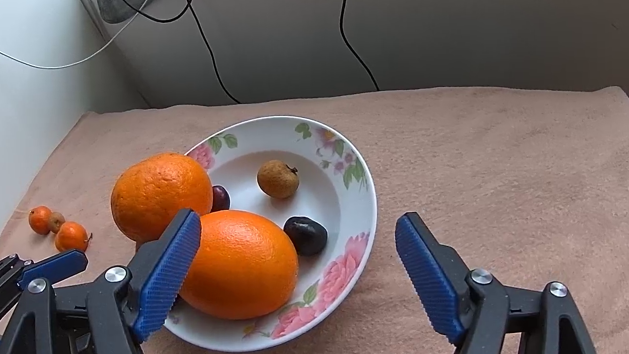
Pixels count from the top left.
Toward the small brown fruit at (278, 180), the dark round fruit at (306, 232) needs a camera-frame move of 1.8 cm left, 2.7 cm up and 3.3 cm forward.
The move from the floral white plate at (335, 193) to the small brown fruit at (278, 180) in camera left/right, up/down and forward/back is 3.8 cm left, 0.7 cm up and 1.3 cm forward.
